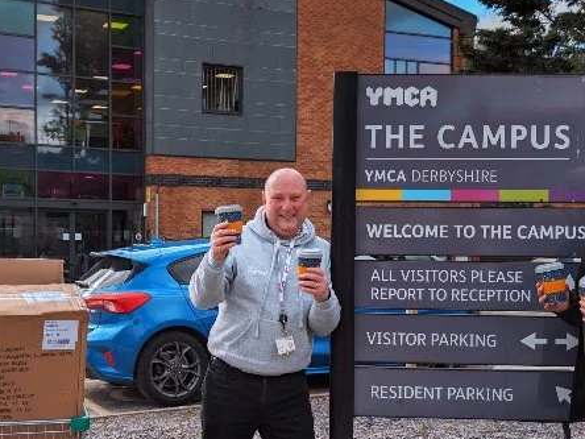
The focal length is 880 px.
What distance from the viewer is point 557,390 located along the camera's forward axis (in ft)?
13.2

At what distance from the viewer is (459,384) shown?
4062 millimetres

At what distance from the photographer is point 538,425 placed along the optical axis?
7.70m

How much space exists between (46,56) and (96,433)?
780 inches

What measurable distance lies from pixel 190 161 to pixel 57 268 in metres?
22.6

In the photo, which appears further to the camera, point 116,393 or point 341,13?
point 341,13

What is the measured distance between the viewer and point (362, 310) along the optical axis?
13.3ft

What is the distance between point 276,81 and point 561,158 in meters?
24.3

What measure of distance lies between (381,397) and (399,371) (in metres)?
0.15

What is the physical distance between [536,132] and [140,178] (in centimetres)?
2310

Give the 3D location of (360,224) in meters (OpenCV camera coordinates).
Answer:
(0.31, 0.03, 4.07)

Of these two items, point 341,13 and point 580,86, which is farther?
point 341,13

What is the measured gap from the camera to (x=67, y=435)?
342 cm

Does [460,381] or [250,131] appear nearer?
[460,381]

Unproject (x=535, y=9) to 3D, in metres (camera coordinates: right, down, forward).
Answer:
(7.98, -6.88, 29.58)

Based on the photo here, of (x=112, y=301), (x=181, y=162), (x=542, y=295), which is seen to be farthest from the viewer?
(x=181, y=162)

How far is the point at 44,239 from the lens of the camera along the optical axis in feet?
82.5

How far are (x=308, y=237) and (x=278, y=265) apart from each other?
0.21 meters

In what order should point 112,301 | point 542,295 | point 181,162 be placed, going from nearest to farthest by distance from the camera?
point 542,295 → point 112,301 → point 181,162

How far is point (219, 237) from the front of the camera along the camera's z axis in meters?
3.52

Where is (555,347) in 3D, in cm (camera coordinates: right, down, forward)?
(120, 58, 403)

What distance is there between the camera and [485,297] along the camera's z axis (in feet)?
13.3

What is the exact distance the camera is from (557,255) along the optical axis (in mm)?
4040
